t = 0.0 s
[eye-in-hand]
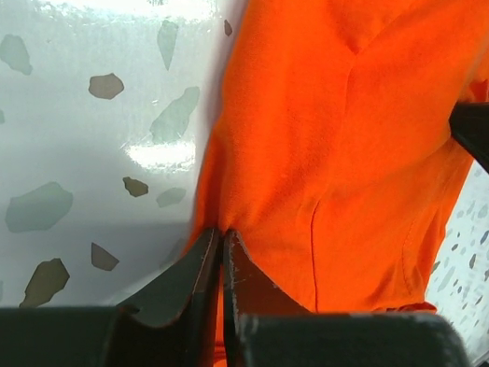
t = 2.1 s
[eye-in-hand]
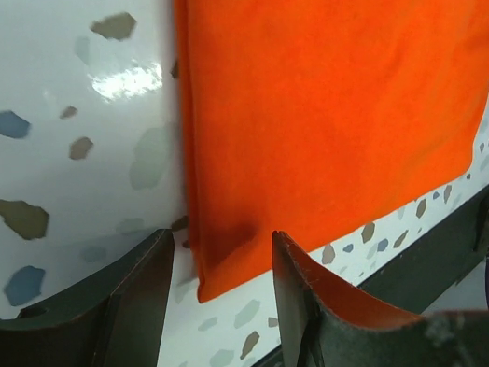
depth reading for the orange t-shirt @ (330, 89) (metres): 0.156
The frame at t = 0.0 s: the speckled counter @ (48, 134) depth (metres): 0.105
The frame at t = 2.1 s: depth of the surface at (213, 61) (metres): 0.120
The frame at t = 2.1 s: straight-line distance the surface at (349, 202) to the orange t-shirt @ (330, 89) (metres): 0.060
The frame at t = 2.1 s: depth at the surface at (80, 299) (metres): 0.078
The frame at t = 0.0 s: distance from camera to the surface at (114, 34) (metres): 0.105
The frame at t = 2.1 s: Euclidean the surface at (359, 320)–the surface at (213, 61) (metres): 0.091
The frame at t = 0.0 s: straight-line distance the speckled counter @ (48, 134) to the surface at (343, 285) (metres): 0.165
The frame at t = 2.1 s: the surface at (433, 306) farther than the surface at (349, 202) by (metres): 0.219
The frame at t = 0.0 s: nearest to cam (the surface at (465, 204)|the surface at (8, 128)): surface at (8, 128)
